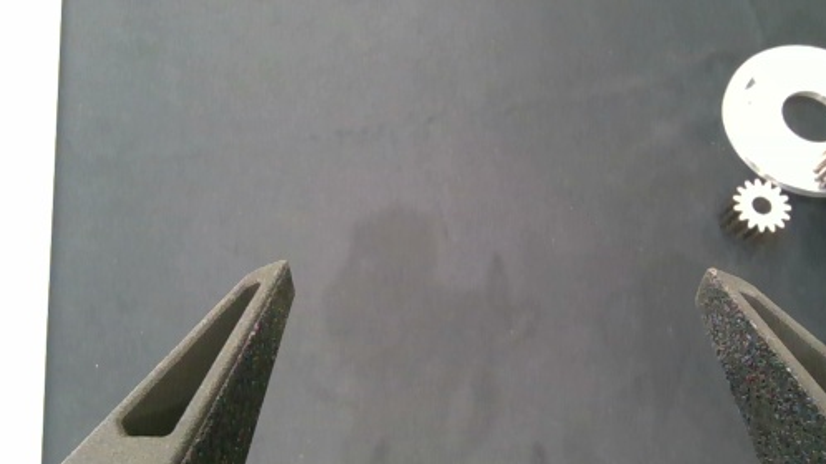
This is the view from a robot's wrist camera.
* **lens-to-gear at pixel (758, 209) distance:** 40 cm
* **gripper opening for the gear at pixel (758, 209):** 4 cm
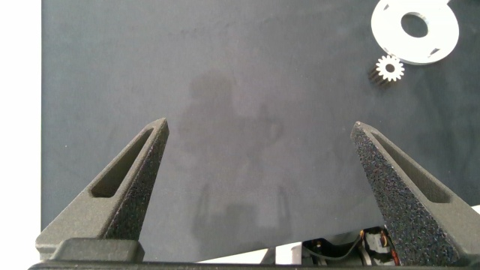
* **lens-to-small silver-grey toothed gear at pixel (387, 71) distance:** 36 cm
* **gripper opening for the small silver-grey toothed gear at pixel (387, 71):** 4 cm
